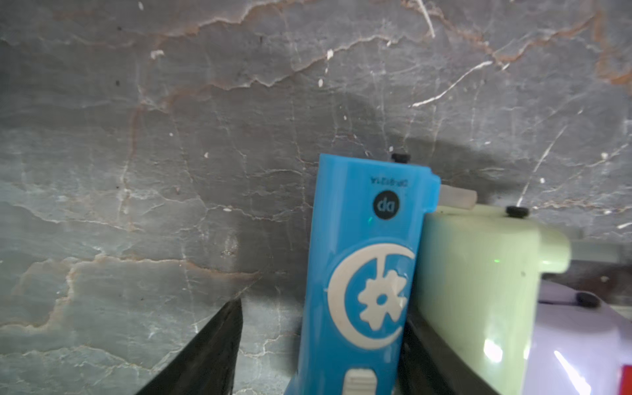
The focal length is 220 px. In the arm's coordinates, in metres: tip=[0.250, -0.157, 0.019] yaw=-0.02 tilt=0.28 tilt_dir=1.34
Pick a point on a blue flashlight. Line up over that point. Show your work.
Blue flashlight: at (362, 273)
Going straight down, the gripper lands at: (314, 300)
Gap right in the picture ~ 0.011 m
Gap up in the picture ~ 0.034 m
Picture right, in the arm's axes = (cos(yaw), sin(yaw)) = (cos(-0.02), sin(-0.02)) = (1.000, -0.020)
Picture up, in the arm's axes = (-sin(yaw), cos(yaw)) = (0.020, 1.000)
Move = gap right * picture right + gap up * picture up = 0.011 * (1.000, -0.020) + 0.034 * (0.020, 1.000) = (0.012, 0.034) m
Target = tip + move = (0.250, -0.157) + (0.012, 0.034) = (0.262, -0.123) m
Length of the move = sqrt(0.012**2 + 0.034**2) = 0.036 m
Lined up to begin with (within 0.02 m)? 0.036 >= 0.02, so no
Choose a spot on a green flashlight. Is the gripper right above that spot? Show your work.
Green flashlight: at (478, 273)
Going straight down, the gripper lands at: (314, 300)
Gap right in the picture ~ 0.047 m
Gap up in the picture ~ 0.032 m
Picture right, in the arm's axes = (cos(yaw), sin(yaw)) = (cos(-0.02), sin(-0.02)) = (1.000, -0.020)
Picture up, in the arm's axes = (-sin(yaw), cos(yaw)) = (0.020, 1.000)
Move = gap right * picture right + gap up * picture up = 0.047 * (1.000, -0.020) + 0.032 * (0.020, 1.000) = (0.048, 0.031) m
Target = tip + move = (0.250, -0.157) + (0.048, 0.031) = (0.298, -0.126) m
Length of the move = sqrt(0.048**2 + 0.031**2) = 0.057 m
Lined up (within 0.02 m)? 0.057 >= 0.02, so no
